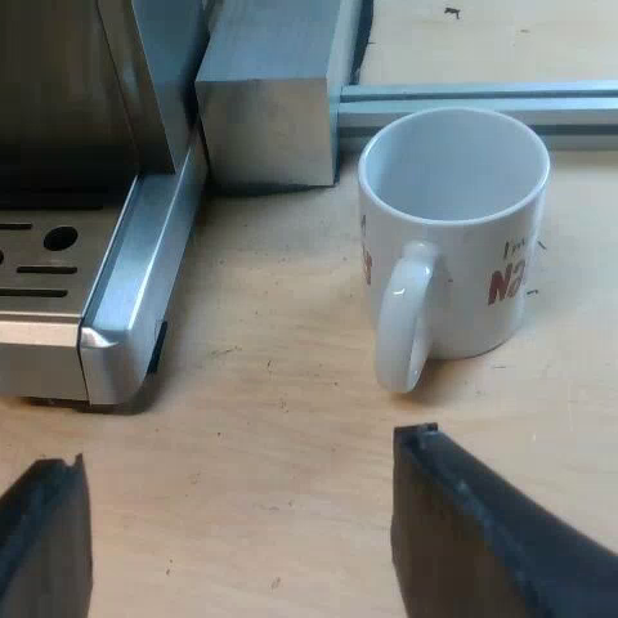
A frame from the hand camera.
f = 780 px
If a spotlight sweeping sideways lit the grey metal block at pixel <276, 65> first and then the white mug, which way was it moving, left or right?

right

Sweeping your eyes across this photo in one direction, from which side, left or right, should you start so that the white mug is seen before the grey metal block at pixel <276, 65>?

right

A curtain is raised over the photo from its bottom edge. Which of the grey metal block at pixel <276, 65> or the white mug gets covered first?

the white mug

